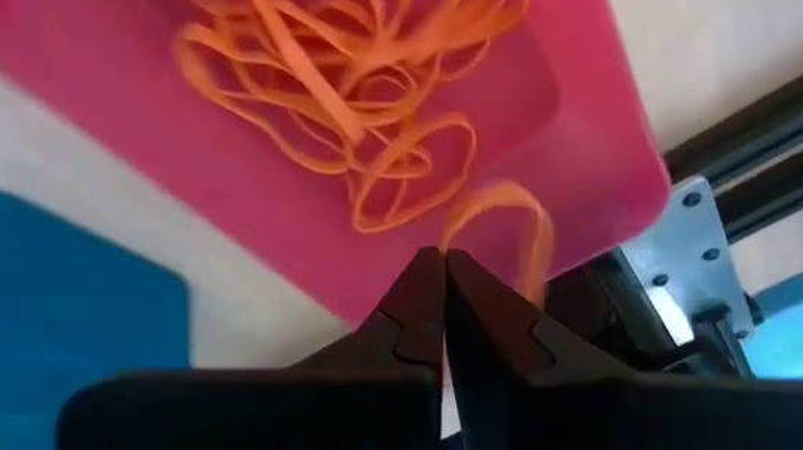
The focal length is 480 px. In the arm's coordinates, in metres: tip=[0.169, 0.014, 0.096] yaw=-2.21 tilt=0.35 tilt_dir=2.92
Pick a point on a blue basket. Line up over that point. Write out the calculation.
Blue basket: pixel (27, 285)
Going straight down, the gripper lands at: (391, 75)
Error right in the image ≈ -0.145 m
Error up in the image ≈ -0.062 m
Image right, in the arm's axes = (cos(yaw), sin(yaw)) = (cos(-2.21), sin(-2.21)) = (-0.597, -0.803)
Image up, in the arm's axes = (-sin(yaw), cos(yaw)) = (0.803, -0.597)
Move = error right · image right + error up · image up = -0.145 · (-0.597, -0.803) + (-0.062) · (0.803, -0.597) = (0.037, 0.153) m
Target = tip + move = (0.169, 0.014) + (0.037, 0.153) = (0.206, 0.167) m
Distance to move = √(0.037² + 0.153²) = 0.157 m
Already lined up (within 0.02 m)? 0.157 ≥ 0.02, so no
